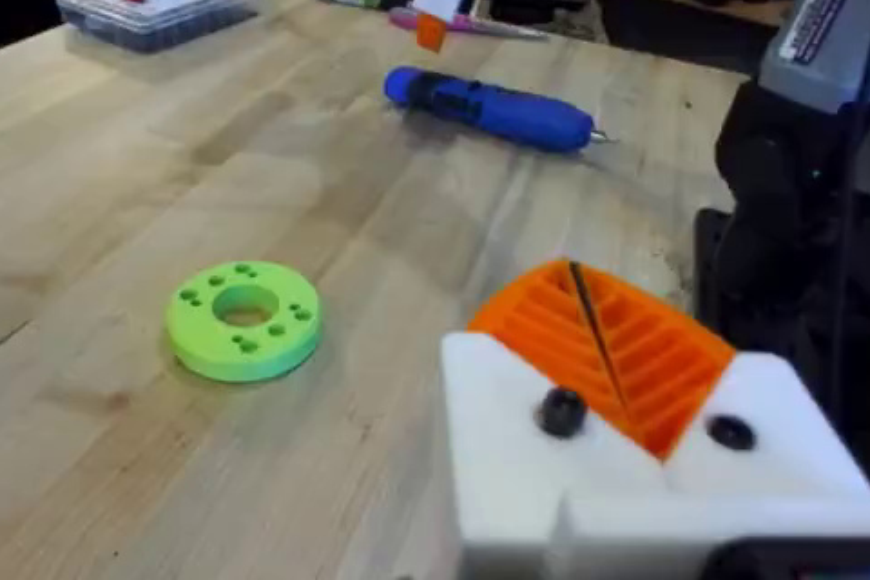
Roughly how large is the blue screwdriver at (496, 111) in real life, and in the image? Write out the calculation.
True span ≈ 22.5 cm
Edge pixels: (384, 83), (606, 139)
Span in the image = sqrt((606 - 384)^2 + (139 - 83)^2) = 229 px
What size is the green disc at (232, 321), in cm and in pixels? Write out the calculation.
True span ≈ 8.4 cm
Edge pixels: (167, 321), (319, 321)
Span in the image = 319 - 167 = 152 px
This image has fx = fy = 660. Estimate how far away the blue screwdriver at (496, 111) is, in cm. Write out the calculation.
Depth = focal length * true span / span in the image = 660 * 22.5 / 229 = 64.8 cm
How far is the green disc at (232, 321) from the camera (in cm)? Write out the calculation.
Depth = focal length * true span / span in the image = 660 * 8.4 / 152 = 36.5 cm
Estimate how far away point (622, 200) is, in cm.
56.3
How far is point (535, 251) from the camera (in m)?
0.49
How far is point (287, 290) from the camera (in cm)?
39.9
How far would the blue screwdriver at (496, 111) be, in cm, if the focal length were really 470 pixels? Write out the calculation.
Depth = focal length * true span / span in the image = 470 * 22.5 / 229 = 46.2 cm
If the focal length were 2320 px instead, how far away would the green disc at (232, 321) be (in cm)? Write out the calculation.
Depth = focal length * true span / span in the image = 2320 * 8.4 / 152 = 128.2 cm
